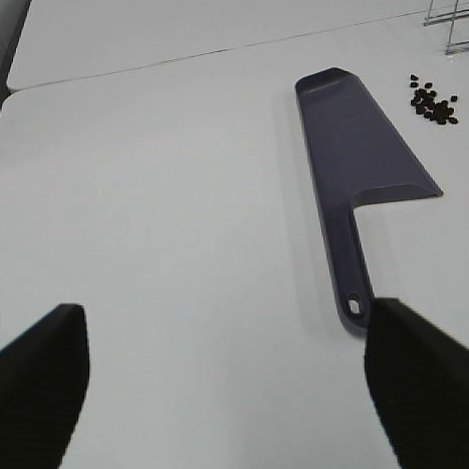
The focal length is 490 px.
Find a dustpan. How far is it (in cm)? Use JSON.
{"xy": [362, 158], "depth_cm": 50.0}
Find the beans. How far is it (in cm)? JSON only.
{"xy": [439, 112], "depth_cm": 52.7}
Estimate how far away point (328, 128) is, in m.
0.536
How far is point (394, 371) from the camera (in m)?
0.105
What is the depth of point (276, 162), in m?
0.514
